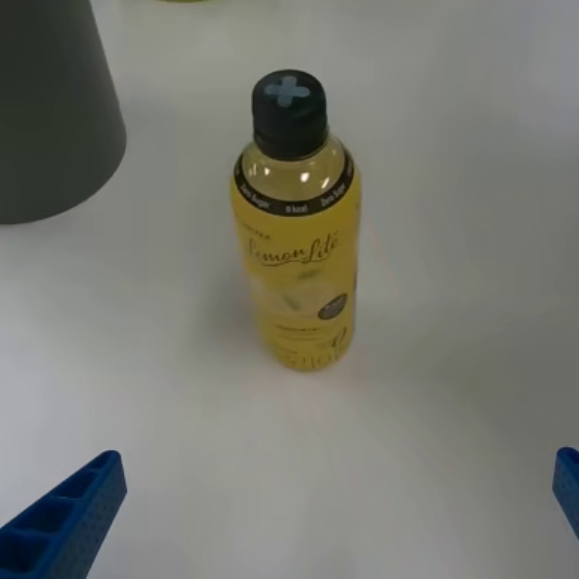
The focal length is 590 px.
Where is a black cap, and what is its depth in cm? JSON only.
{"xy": [286, 114], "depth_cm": 22.9}
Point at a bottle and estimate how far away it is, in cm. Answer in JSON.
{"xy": [296, 204], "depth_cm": 25.7}
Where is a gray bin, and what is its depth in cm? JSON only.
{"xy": [54, 121], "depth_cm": 40.8}
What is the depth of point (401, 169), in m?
0.487
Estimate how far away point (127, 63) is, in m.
0.556
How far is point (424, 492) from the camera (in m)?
0.357
